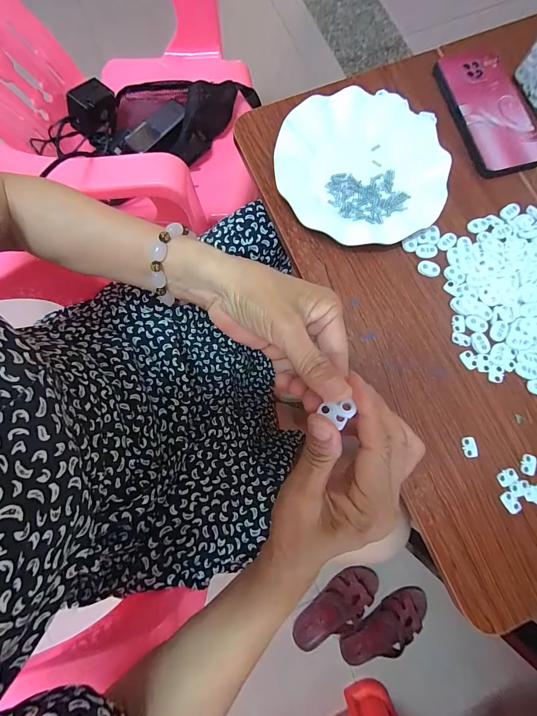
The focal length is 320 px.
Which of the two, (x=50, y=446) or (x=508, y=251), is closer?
(x=50, y=446)

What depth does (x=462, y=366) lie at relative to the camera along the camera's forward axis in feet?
1.147

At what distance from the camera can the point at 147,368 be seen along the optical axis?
42.4 centimetres

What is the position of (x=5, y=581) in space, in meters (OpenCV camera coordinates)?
(-0.141, 0.118, 0.174)

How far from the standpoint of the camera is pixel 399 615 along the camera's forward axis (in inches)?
30.96

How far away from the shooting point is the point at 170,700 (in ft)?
0.860

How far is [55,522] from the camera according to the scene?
21.2cm

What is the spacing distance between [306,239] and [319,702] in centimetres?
104.4

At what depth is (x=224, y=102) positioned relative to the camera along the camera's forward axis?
588mm

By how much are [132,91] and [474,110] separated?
61.1 cm

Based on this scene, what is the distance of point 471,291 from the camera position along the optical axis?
13.85 inches

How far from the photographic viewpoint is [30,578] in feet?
0.647

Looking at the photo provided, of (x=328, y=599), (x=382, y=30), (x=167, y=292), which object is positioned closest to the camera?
(x=167, y=292)

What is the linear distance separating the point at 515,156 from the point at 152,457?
0.548 meters

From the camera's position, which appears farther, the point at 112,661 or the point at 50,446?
the point at 112,661

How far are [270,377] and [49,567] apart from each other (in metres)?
0.436

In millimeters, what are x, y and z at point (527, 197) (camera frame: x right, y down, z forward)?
(297, -188, 381)

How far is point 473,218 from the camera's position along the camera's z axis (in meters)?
0.369

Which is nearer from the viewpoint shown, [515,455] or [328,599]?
[515,455]

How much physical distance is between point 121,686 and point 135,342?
33.7cm

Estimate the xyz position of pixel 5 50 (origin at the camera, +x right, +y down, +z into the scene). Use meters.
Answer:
(-0.422, -0.492, 0.455)

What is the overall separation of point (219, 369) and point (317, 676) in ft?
2.864

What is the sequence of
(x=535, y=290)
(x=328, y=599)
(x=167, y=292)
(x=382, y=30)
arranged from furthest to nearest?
(x=382, y=30) → (x=328, y=599) → (x=535, y=290) → (x=167, y=292)
